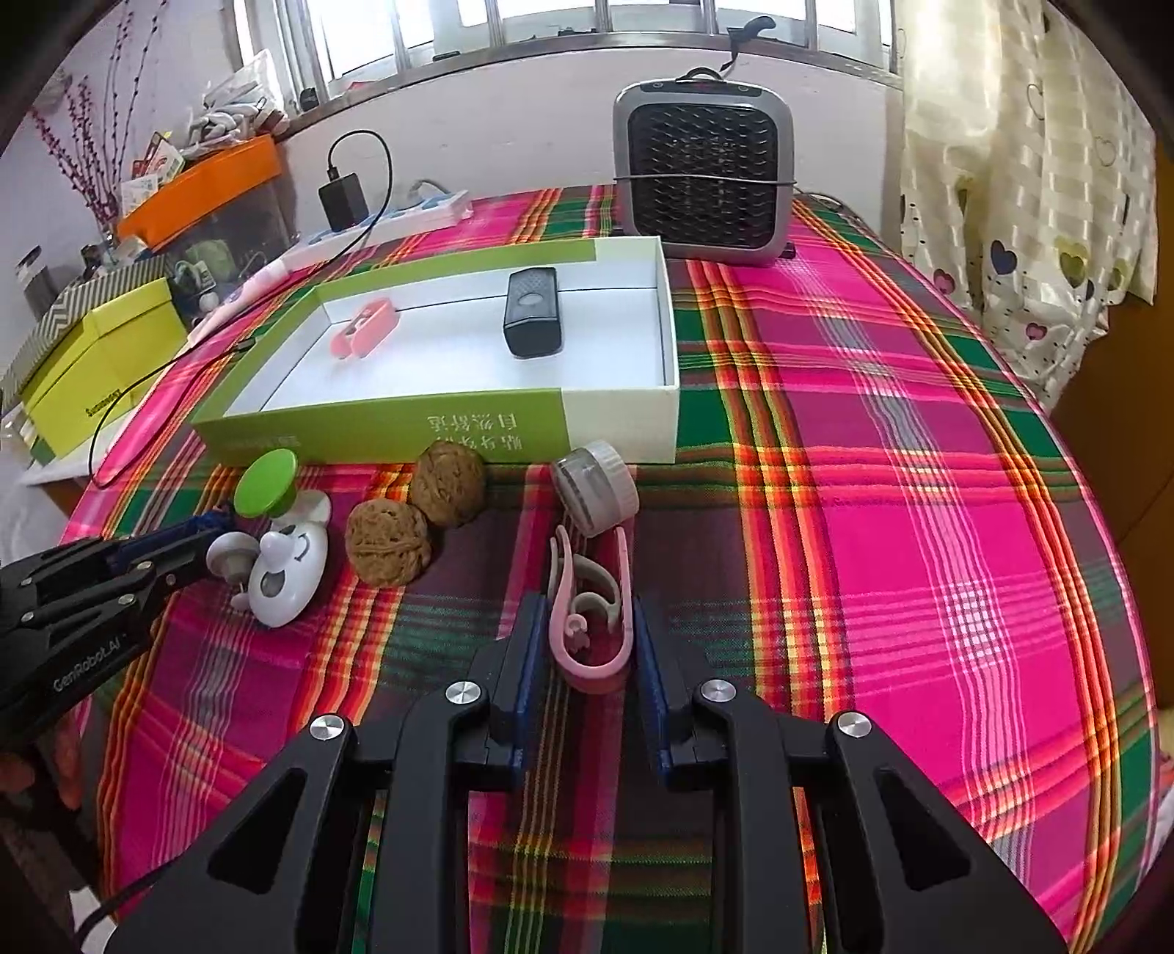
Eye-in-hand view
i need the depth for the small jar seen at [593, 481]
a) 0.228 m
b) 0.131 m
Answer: b
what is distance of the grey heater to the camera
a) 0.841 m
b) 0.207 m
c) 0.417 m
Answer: b
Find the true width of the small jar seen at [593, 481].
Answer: 0.022 m
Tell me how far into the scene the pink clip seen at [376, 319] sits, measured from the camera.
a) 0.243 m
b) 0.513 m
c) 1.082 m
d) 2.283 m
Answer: a
